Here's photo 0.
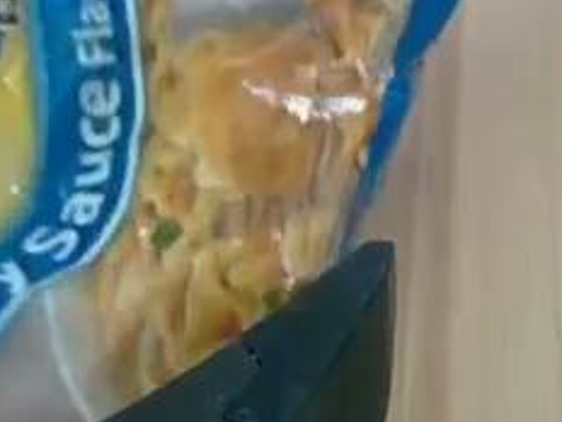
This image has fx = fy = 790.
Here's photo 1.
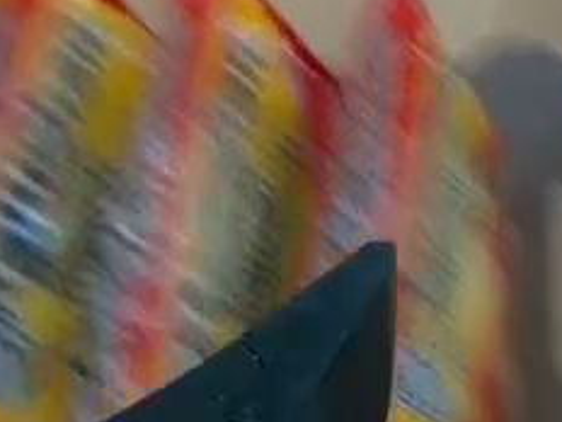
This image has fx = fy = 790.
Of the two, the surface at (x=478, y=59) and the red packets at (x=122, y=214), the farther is the surface at (x=478, y=59).
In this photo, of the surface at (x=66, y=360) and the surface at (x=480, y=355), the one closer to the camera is the surface at (x=66, y=360).
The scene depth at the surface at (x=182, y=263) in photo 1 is 7.2 inches.
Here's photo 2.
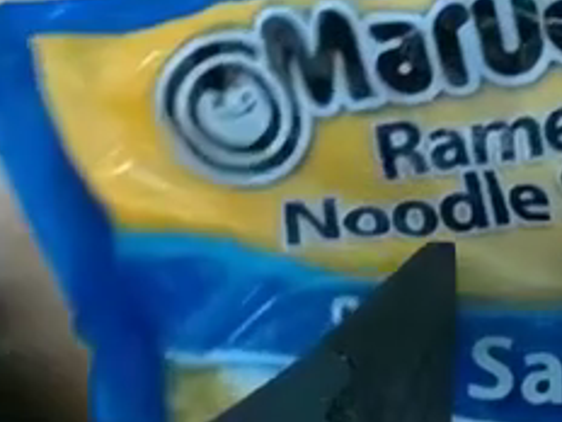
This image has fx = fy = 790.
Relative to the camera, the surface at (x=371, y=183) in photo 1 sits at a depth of 7.8 inches.
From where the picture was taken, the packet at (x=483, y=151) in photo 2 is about 4.2 inches away.
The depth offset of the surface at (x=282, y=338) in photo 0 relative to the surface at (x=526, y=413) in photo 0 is -2.7 inches.
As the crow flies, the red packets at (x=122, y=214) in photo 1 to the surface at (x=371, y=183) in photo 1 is 2.3 inches.
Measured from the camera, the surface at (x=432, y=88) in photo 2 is 4.2 inches away.
